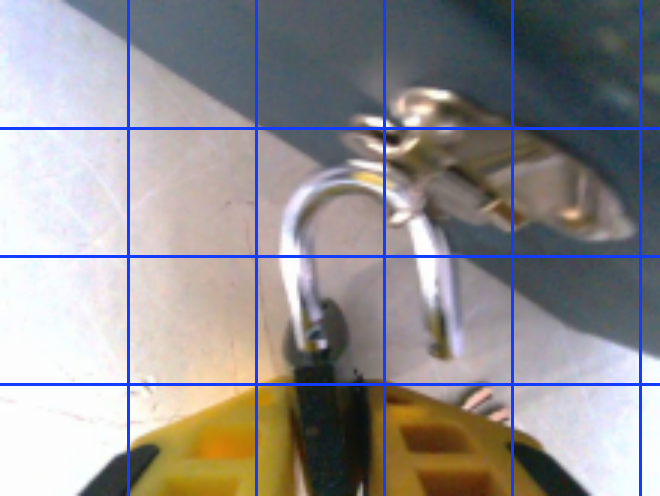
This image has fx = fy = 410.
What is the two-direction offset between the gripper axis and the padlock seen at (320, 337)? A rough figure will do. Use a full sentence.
Relative to where the gripper currently aims, the padlock seen at (320, 337) lies 2 mm left and 29 mm up.
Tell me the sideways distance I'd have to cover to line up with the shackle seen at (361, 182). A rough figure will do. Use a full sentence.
The off-center distance of the shackle seen at (361, 182) from the gripper centerline is 4 mm right.
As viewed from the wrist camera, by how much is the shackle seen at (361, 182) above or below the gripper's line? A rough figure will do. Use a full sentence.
In the gripper frame, the vertical correction needed to align with the shackle seen at (361, 182) is 55 mm up.
